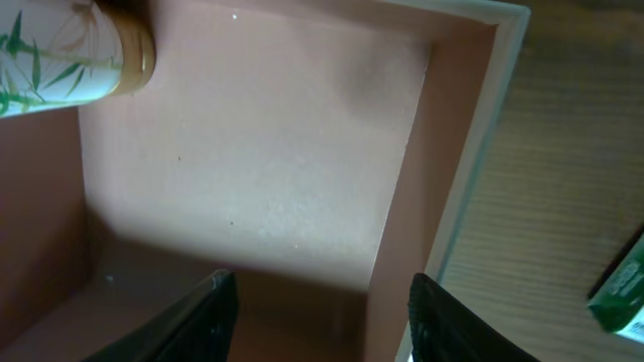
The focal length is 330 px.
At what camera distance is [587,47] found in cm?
14.9

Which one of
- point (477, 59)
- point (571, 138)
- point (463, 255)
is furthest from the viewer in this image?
point (463, 255)

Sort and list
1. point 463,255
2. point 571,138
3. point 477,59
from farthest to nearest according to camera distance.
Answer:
point 463,255 > point 571,138 > point 477,59

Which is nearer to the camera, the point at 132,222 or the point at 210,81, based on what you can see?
the point at 210,81

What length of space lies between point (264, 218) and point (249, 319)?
0.078 metres

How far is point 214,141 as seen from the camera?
18.2 centimetres

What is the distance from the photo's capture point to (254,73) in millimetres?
168

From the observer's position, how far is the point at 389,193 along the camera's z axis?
17.9 cm

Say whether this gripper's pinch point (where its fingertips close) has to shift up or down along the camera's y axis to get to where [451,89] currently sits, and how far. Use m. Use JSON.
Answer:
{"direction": "up", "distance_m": 0.068}

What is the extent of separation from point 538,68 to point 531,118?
2.3cm

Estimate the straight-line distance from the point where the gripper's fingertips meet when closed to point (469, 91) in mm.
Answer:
80

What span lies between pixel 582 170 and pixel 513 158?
0.035 m

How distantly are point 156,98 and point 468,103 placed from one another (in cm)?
15.7

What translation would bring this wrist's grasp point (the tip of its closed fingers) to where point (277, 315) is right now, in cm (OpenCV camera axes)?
(-2.8, 5.7, 12.5)

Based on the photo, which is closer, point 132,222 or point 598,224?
point 598,224

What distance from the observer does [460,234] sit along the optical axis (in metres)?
0.186

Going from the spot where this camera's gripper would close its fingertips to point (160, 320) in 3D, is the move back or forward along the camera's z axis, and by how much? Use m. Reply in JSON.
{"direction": "back", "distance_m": 0.031}

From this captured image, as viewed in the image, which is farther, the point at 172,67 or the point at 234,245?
the point at 234,245

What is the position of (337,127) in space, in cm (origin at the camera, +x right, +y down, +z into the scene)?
(1.0, -2.8, 17.3)

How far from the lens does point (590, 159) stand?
164 millimetres

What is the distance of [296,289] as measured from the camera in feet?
0.689

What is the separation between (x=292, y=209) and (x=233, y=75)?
0.264 ft

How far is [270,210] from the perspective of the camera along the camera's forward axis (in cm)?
19.3

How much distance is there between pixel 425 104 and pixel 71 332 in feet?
0.777

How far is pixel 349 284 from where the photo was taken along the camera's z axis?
0.662ft

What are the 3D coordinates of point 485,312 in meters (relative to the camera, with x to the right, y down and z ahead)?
(0.103, 0.082, 0.200)

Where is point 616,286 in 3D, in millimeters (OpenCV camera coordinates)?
(158, 57, 172)
